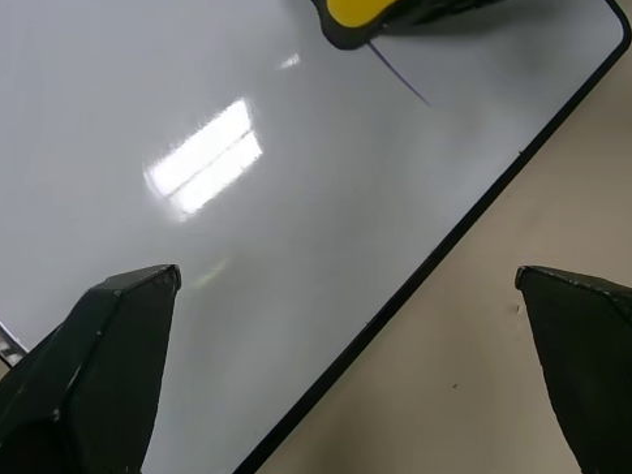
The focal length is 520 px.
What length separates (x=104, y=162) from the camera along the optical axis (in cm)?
13.1

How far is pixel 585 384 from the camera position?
82 mm

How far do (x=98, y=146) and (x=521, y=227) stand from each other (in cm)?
13.3

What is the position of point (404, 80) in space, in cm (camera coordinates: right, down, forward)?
(2.9, -5.2, 17.0)

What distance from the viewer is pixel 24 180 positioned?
122 millimetres

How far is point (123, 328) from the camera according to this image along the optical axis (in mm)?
73

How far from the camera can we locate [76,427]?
0.196 feet

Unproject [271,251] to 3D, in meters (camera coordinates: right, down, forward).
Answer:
(-0.012, 0.004, 0.142)

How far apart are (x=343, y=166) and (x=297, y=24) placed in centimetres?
4.7

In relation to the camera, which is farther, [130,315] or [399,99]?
[399,99]

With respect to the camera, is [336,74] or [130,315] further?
[336,74]

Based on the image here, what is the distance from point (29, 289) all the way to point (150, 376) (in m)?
0.052

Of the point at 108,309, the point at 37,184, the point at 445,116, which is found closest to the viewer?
the point at 108,309

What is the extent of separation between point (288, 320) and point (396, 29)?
0.103 metres

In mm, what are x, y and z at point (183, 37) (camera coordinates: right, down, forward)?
(-38, -57, 145)

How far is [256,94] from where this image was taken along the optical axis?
0.150 m

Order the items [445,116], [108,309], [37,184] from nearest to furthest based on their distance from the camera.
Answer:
1. [108,309]
2. [37,184]
3. [445,116]

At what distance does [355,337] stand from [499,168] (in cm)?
8.0

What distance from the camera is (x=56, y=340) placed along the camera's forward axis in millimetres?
68

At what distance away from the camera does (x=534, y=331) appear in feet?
0.332

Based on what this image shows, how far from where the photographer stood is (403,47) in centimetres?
17.1

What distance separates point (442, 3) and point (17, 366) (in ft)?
0.485

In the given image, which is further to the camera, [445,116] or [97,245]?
[445,116]
